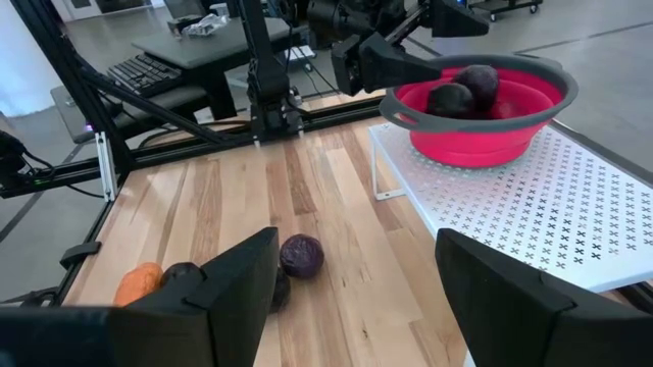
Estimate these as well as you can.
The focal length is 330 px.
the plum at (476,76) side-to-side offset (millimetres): right by 165
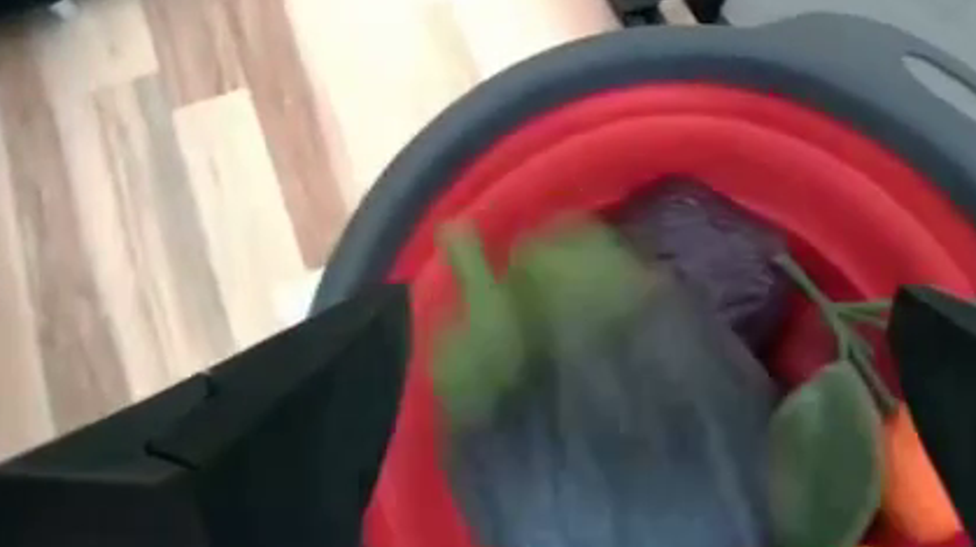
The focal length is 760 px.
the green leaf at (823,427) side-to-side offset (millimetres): right by 46
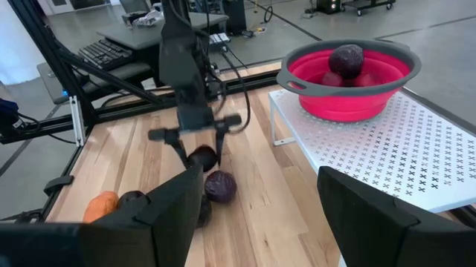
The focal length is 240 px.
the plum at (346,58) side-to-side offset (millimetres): right by 173
